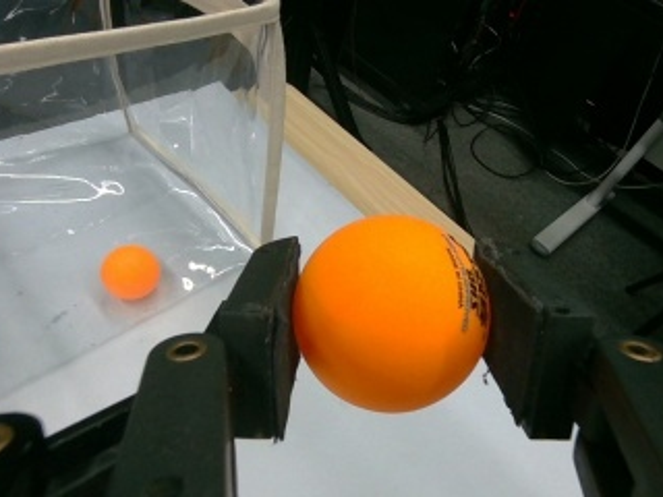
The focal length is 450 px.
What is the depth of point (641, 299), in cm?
134.2
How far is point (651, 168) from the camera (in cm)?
149.0
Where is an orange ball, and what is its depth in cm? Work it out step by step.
Pixel: (131, 268)
Endpoints: (129, 245), (129, 299)
Apparent size = 299 − 245 = 54 px
Actual size ≈ 3.9 cm
Depth = focal length × actual size ÷ apparent size = 450 × 3.9 ÷ 54 = 32.5 cm
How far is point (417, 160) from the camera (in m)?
1.55
